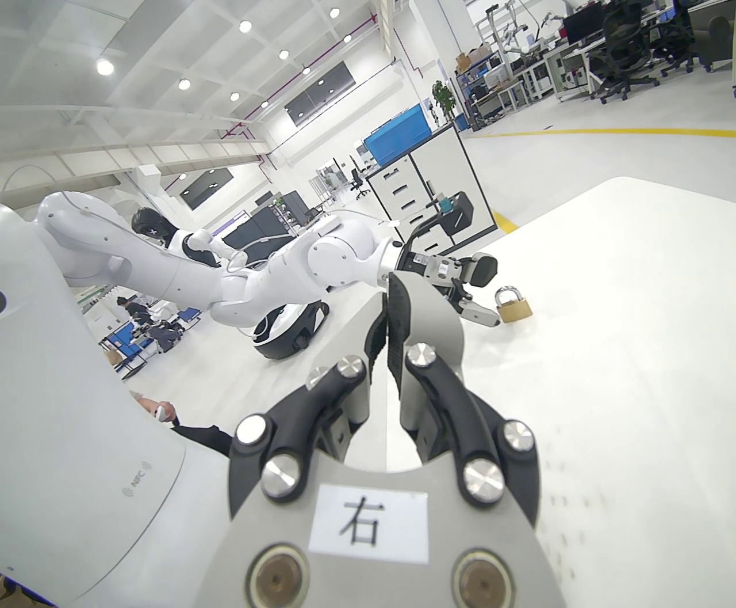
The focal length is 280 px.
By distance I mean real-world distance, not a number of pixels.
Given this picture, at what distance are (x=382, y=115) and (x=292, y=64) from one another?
2369 mm

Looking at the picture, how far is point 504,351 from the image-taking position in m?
0.399

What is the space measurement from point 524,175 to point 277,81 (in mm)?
6183

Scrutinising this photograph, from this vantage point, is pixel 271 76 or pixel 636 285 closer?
pixel 636 285

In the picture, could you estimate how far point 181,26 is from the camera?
11.439 feet

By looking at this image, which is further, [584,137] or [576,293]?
[584,137]

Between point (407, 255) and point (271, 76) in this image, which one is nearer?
point (407, 255)

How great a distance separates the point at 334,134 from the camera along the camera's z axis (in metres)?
6.278

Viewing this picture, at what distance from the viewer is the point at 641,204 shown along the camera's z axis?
462 millimetres

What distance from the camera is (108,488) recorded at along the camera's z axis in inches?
9.65

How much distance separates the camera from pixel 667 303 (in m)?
0.308

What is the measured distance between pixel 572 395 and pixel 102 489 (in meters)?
0.505

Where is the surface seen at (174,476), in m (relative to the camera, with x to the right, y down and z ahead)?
(-0.245, 0.226, 0.306)

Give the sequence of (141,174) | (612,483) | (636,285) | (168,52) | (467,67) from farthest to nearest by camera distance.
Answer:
(467,67)
(141,174)
(168,52)
(636,285)
(612,483)

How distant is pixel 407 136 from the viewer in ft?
6.968

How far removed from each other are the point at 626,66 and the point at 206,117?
7.369m

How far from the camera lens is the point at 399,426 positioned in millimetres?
400

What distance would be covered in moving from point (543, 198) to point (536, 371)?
7.962 feet

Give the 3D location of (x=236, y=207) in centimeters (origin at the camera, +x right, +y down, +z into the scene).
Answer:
(-330.3, -194.2, 636.3)

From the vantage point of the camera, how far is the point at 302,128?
6.210m

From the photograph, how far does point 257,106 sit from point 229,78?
3.446ft

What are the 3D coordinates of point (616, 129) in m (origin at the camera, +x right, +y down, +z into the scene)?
(2.345, -1.572, 2.572)

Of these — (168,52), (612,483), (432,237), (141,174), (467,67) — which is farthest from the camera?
(467,67)
